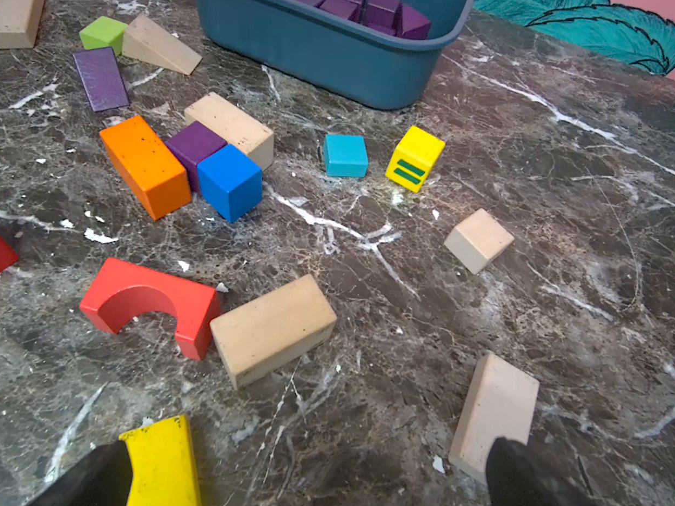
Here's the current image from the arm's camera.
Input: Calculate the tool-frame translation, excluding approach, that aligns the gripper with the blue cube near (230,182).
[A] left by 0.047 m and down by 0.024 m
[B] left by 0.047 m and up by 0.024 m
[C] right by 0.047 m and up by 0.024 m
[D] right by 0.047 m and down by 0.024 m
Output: B
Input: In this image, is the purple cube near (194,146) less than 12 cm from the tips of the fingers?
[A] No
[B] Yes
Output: A
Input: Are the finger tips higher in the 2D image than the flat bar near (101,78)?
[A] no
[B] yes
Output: A
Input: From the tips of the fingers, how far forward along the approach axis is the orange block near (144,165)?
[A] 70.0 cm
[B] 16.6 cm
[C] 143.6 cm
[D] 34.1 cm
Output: B
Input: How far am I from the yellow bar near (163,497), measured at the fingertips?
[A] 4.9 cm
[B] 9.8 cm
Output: B
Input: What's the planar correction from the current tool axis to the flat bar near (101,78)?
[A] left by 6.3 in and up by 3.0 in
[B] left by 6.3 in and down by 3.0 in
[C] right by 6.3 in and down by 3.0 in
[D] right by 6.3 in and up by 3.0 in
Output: A
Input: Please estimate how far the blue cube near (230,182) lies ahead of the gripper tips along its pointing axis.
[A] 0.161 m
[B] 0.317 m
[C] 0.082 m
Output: A
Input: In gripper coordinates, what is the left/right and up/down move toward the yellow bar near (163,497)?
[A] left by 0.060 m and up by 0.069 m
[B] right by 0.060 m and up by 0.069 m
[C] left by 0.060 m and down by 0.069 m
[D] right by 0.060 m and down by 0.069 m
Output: C
